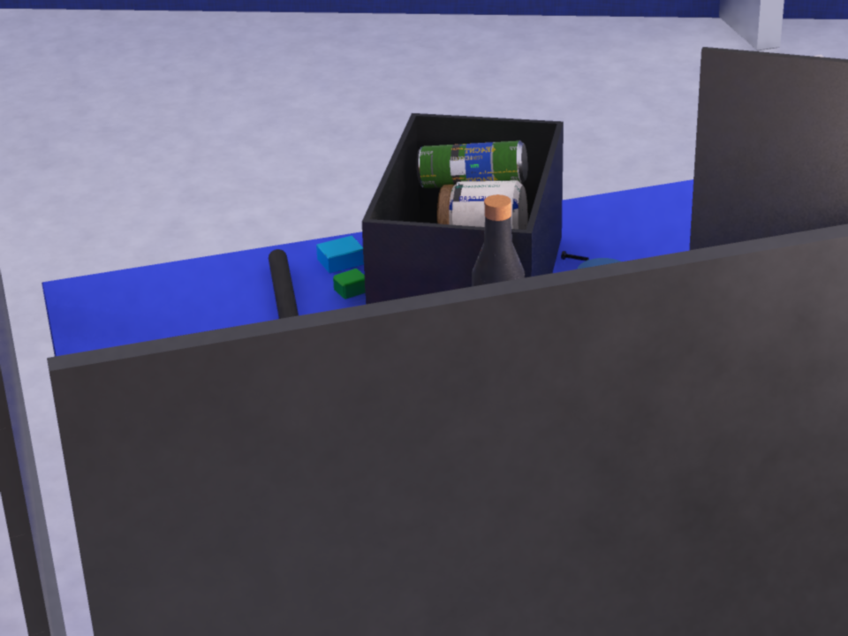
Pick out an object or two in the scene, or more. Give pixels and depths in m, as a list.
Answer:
- block (340,254): 2.259 m
- plug (349,283): 2.200 m

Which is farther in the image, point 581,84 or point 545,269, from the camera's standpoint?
point 581,84

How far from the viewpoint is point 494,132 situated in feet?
7.42

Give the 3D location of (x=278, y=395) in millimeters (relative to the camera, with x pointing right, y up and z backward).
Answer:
(-119, -63, -1422)

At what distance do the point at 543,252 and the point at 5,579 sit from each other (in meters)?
1.29

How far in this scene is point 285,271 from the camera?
7.305 ft

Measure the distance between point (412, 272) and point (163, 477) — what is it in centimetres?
67.7

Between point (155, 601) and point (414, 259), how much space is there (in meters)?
0.67

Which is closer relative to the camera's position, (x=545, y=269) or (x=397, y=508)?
(x=397, y=508)

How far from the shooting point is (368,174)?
13.712 ft

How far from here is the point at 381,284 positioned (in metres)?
2.07

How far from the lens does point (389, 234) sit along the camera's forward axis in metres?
2.03

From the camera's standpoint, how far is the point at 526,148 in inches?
89.21

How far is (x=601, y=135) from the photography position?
14.186 feet

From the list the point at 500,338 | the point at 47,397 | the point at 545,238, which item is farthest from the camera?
the point at 47,397

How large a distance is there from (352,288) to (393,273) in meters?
0.16

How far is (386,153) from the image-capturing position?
4274 mm

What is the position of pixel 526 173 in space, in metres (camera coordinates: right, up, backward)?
(0.130, 0.182, -2.196)
